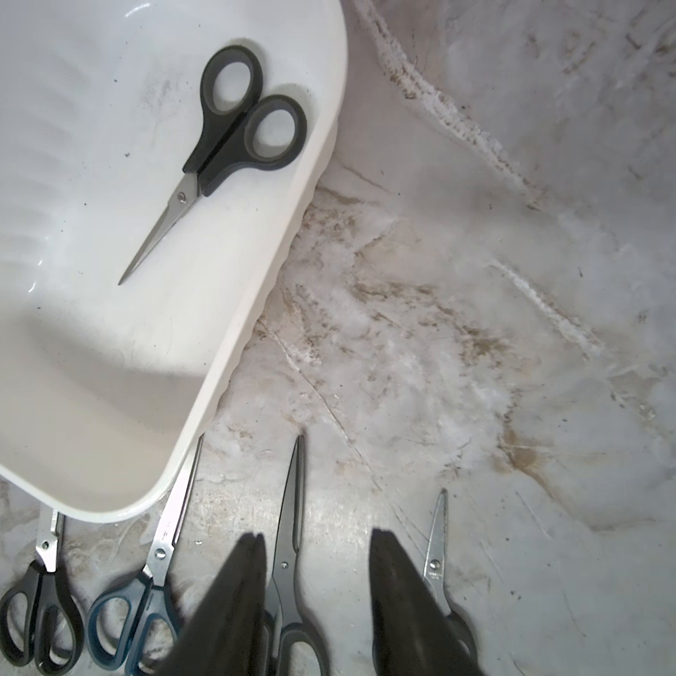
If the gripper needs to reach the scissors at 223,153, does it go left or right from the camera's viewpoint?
Left
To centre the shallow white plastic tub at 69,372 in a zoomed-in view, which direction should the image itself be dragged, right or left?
Right
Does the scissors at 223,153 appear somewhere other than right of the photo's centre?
Yes
